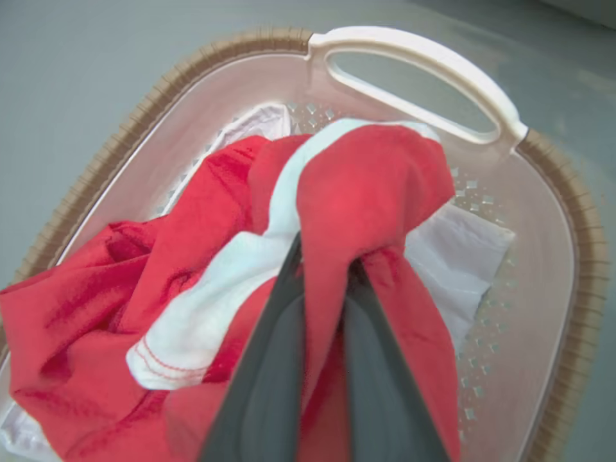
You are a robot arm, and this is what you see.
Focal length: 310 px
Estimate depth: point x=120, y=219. I'd say 0.204 meters.
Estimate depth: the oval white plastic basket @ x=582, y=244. I'd say 0.135 meters.
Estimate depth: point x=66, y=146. I'd say 0.358 meters.
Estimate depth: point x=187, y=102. I'd say 0.201 meters.
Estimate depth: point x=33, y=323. I'd say 0.162 meters.
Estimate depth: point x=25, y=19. I'd say 0.401 meters.
